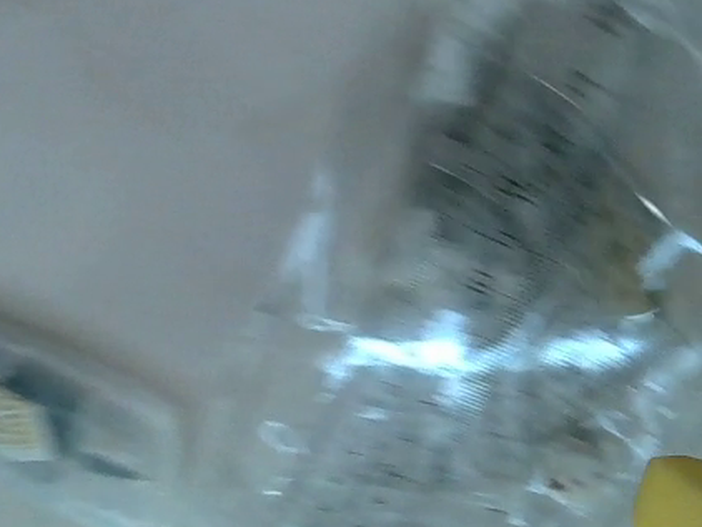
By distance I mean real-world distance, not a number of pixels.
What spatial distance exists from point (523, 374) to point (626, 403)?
0.019m

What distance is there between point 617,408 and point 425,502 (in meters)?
0.049

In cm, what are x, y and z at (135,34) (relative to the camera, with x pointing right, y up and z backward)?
(-4.5, 4.8, -13.2)

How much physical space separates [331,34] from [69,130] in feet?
0.219

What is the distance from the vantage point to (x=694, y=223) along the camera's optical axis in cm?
11.5

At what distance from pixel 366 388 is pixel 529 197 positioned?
0.181ft

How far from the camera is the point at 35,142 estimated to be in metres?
0.149

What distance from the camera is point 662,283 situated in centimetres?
12.0

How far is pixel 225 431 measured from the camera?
16.3 cm

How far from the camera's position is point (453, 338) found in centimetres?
13.6

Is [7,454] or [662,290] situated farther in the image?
[7,454]

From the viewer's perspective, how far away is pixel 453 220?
127mm

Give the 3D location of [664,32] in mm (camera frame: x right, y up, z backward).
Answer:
(49, 37, -106)

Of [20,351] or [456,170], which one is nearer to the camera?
[456,170]

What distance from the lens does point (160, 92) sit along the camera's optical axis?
0.135m

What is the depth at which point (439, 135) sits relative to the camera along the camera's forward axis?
12.2cm

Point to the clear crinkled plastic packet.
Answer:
[488,353]
